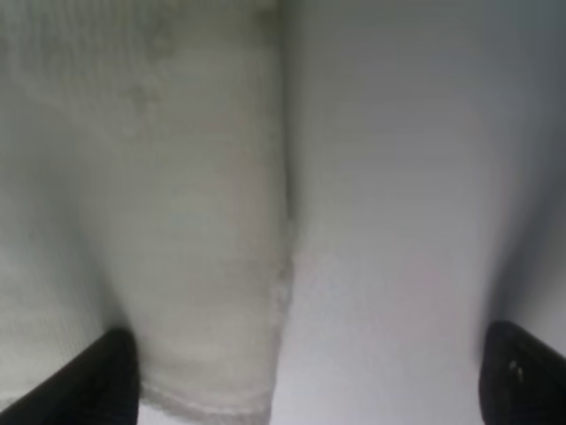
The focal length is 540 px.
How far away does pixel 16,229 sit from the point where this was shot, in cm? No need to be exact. 11
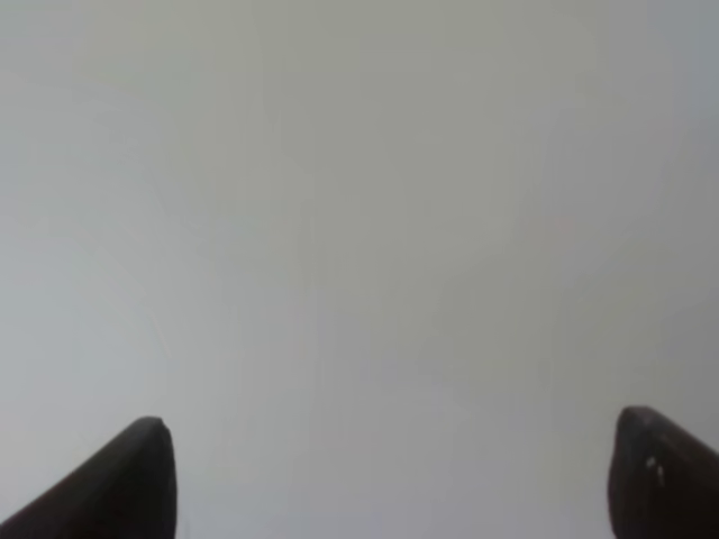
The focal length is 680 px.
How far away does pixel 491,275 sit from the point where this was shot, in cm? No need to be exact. 28
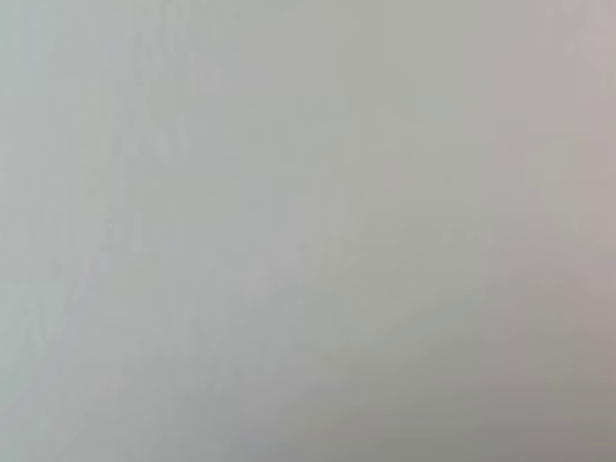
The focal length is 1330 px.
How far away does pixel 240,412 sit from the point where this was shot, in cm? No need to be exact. 11
